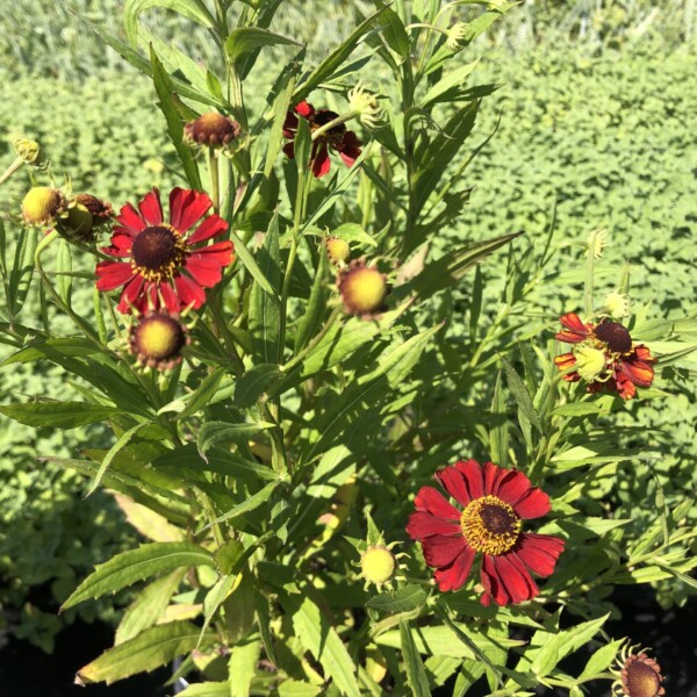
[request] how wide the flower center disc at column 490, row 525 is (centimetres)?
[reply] 1.9 centimetres.
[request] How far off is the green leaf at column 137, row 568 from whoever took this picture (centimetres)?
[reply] 33.3 centimetres.
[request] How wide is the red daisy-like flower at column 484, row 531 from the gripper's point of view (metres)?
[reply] 0.050 metres.
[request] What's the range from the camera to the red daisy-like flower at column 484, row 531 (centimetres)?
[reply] 33.1 centimetres.
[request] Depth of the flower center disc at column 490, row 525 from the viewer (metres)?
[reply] 0.329 metres.
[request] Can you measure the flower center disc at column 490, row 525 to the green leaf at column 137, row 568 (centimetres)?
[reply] 11.6 centimetres.
